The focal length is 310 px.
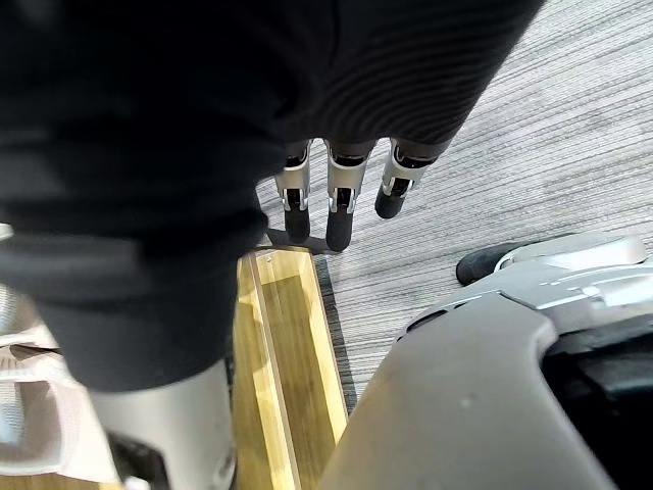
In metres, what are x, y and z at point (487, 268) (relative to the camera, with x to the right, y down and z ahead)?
(0.258, 0.014, 0.465)

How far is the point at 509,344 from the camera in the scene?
10.3 centimetres

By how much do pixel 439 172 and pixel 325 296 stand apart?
30.2 centimetres

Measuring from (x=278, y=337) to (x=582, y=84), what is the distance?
0.59 meters

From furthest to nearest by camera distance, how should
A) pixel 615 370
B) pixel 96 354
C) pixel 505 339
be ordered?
pixel 505 339 > pixel 615 370 > pixel 96 354

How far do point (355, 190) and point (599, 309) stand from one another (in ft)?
0.35

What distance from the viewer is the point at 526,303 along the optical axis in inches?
4.87

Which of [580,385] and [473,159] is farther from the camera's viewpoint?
[473,159]

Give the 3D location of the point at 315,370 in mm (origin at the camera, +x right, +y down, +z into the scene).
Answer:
(-3, 184, 512)

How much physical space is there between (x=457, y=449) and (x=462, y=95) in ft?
0.30

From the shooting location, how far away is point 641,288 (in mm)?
106

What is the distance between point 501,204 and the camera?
1.526 ft

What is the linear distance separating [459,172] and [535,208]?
0.12 meters

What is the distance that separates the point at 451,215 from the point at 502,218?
0.07m

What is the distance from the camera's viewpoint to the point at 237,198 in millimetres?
54

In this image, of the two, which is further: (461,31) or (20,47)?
(461,31)

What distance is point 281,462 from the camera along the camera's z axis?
350 mm

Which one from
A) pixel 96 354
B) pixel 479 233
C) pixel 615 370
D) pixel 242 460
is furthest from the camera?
pixel 479 233

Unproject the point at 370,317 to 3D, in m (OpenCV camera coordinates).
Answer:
(0.097, 0.107, 0.560)

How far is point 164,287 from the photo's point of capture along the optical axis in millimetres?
50

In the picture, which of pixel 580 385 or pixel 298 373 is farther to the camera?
pixel 298 373

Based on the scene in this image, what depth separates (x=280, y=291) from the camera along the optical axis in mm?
527

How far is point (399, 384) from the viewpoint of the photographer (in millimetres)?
118
